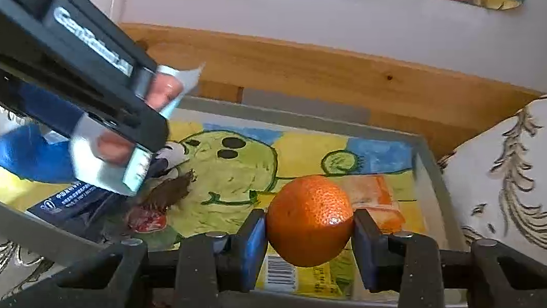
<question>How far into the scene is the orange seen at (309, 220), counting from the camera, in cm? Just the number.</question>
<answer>12.7</answer>
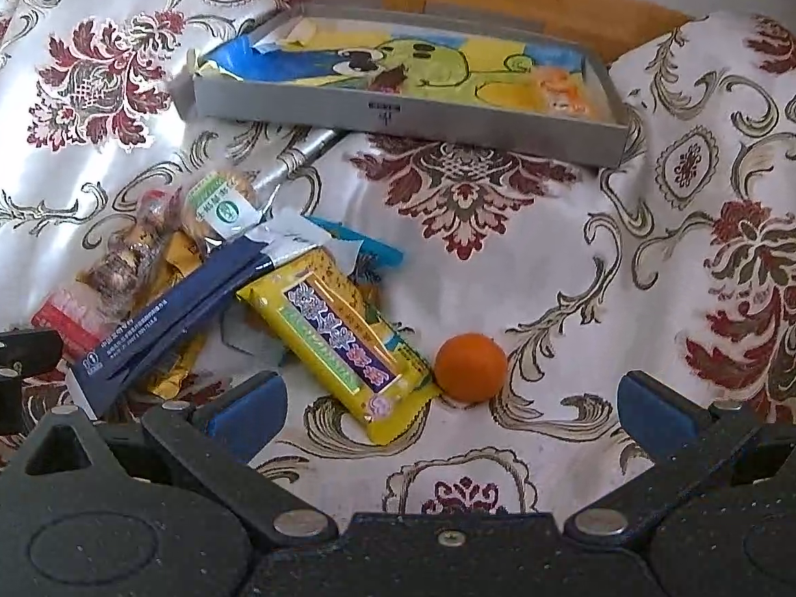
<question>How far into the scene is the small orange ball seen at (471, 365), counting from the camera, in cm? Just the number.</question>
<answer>24.3</answer>
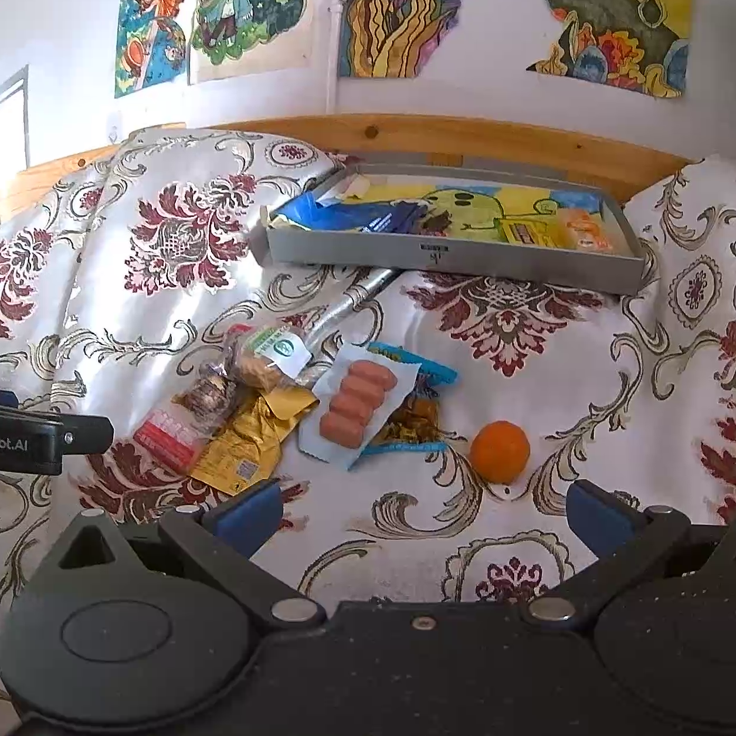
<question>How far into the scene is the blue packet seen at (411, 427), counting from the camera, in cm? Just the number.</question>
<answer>30.3</answer>
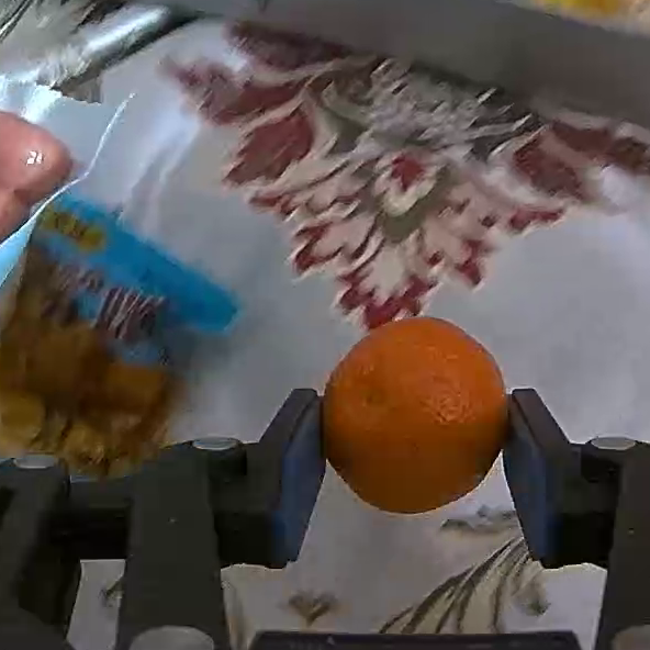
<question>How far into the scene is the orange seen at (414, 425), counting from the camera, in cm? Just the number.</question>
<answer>12.9</answer>
